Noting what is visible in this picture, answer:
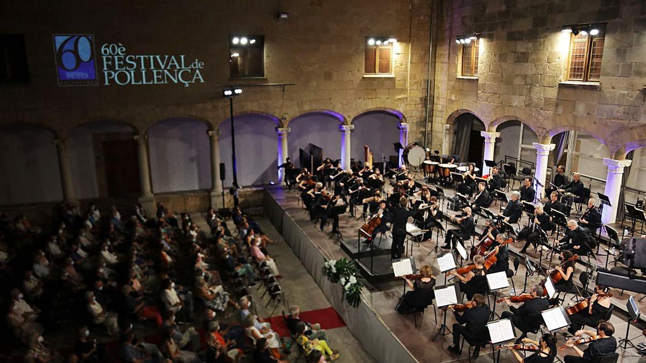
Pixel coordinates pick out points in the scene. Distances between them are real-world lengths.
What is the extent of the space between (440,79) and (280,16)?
654cm

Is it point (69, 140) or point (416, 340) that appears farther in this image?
point (69, 140)

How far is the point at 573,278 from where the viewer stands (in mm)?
10859

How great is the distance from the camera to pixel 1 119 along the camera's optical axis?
51.9 ft

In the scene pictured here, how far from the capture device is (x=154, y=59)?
1677 cm

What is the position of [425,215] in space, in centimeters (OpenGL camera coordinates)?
(301, -102, -1501)

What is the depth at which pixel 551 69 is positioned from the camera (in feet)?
47.3

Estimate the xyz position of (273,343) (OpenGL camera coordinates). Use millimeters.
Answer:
(-914, -2973, -9320)

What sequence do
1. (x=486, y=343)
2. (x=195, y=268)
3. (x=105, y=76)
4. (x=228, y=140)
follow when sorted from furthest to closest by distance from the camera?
1. (x=228, y=140)
2. (x=105, y=76)
3. (x=195, y=268)
4. (x=486, y=343)

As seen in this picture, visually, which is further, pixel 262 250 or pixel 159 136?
pixel 159 136

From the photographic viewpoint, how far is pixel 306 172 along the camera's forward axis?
16.7m

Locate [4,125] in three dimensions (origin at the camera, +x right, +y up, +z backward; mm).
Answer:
(-10187, 1791, -16250)

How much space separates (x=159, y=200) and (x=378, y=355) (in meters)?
11.5

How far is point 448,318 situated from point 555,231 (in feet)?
16.6

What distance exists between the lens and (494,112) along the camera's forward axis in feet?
55.1

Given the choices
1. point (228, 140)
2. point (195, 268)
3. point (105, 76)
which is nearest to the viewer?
point (195, 268)

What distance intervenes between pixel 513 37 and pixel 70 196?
50.2 feet

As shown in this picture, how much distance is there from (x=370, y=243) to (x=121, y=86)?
1000cm

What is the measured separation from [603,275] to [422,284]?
10.7ft

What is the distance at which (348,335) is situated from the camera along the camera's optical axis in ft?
34.8

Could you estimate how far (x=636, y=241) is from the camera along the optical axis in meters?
9.44

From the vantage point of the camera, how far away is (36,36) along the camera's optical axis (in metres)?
15.6

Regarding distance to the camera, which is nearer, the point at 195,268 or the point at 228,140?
the point at 195,268
